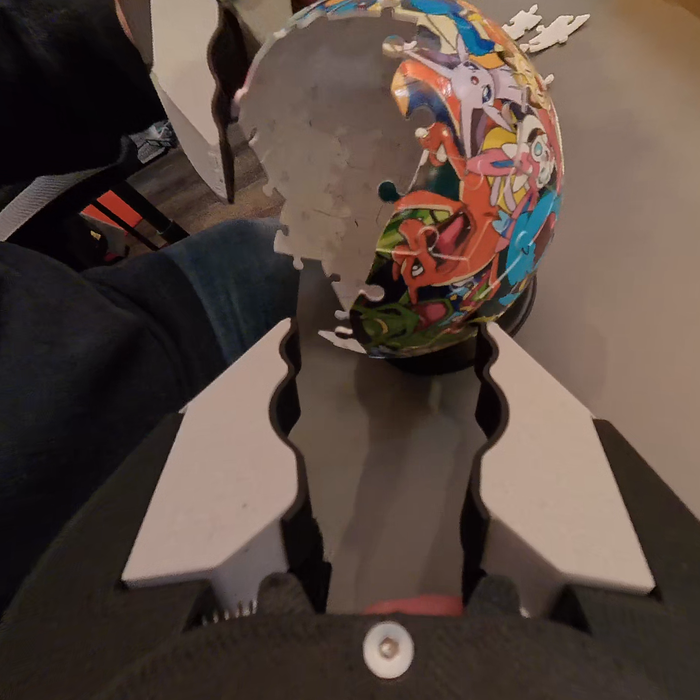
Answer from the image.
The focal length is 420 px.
**Question:** Estimate the camera's range to point column 4, row 42.
(a) 27.4 cm (b) 87.3 cm (c) 156.0 cm (d) 48.9 cm
**Answer:** a

**Question:** So how far away from us is point column 54, row 421 in this picture?
(a) 21.0 cm (b) 40.3 cm (c) 5.7 cm (d) 11.0 cm
**Answer:** a

**Question:** quick q: point column 589, row 260 under 8.9 cm from the cam?
(a) Yes (b) No
**Answer:** b

**Question:** Range to point column 360, row 242?
(a) 50.1 cm (b) 24.5 cm (c) 12.0 cm (d) 5.9 cm
**Answer:** c

**Question:** what is distance of point column 421, row 384 to the camera
(a) 30.8 cm (b) 20.1 cm (c) 13.1 cm
**Answer:** b

**Question:** Need to know the nearer one: point column 463, row 206 or point column 529, row 477.
(a) point column 463, row 206 (b) point column 529, row 477
**Answer:** b

**Question:** How far does point column 589, row 260 sit from point column 4, row 42?
(a) 35.5 cm (b) 11.6 cm (c) 20.3 cm
**Answer:** a

